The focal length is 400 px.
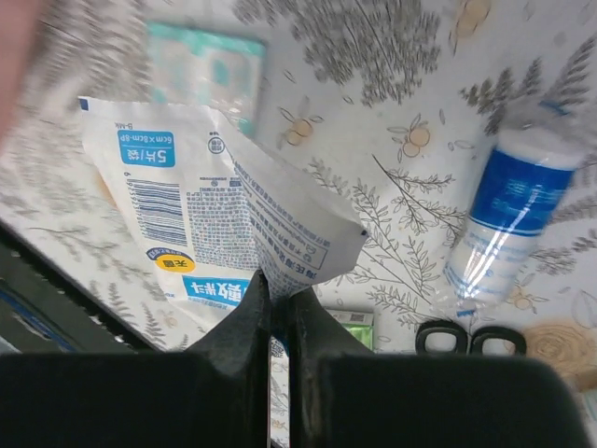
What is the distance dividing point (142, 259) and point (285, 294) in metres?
0.218

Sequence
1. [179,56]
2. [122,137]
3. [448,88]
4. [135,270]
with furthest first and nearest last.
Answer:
1. [135,270]
2. [179,56]
3. [448,88]
4. [122,137]

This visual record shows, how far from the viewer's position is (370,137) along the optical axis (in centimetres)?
21.4

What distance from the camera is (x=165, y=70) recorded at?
0.224 m

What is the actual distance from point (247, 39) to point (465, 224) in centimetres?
14.5

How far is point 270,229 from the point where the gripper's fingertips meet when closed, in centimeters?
4.3

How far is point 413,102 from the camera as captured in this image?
201 millimetres

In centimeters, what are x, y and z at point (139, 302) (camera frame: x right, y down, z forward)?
(-12.9, 6.4, 32.0)

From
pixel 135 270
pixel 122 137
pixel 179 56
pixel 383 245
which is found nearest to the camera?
pixel 122 137

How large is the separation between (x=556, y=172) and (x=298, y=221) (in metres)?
0.126

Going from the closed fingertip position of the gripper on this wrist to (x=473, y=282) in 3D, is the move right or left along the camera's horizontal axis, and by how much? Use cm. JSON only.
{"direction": "right", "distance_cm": 9.3}

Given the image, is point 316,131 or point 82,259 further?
point 82,259

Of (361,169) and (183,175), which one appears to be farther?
(361,169)

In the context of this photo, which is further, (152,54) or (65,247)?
(65,247)

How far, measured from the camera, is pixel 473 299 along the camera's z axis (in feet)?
0.679

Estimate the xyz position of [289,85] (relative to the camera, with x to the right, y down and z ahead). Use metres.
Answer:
(-0.005, -0.073, 0.213)

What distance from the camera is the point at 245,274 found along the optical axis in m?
0.149

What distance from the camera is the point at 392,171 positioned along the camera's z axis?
0.721 ft

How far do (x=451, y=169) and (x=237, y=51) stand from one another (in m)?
0.126

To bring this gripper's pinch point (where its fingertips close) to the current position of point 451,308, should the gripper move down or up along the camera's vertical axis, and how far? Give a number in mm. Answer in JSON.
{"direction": "down", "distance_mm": 32}

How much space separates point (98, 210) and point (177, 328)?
0.111 meters

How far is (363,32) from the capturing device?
0.193 metres

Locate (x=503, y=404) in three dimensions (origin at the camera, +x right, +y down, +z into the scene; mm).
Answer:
(15, 14, 31)

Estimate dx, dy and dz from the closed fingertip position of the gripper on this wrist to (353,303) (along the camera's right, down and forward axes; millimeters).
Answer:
(42, 32, 117)

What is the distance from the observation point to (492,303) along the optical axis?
0.208 meters

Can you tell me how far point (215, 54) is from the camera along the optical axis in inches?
8.30

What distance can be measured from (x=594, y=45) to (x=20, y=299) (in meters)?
0.451
